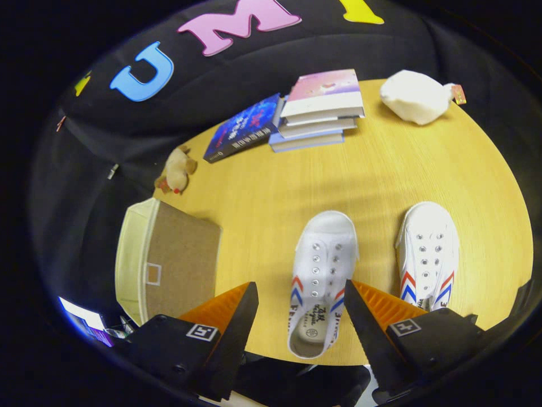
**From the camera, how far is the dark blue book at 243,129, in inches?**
About 17.4in

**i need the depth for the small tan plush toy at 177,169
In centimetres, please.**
About 57.3cm

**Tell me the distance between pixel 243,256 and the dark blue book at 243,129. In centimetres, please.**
About 35.1cm

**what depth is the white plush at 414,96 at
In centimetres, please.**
About 20.1cm

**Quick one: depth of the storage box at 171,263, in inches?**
About 10.7in

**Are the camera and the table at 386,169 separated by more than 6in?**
Yes

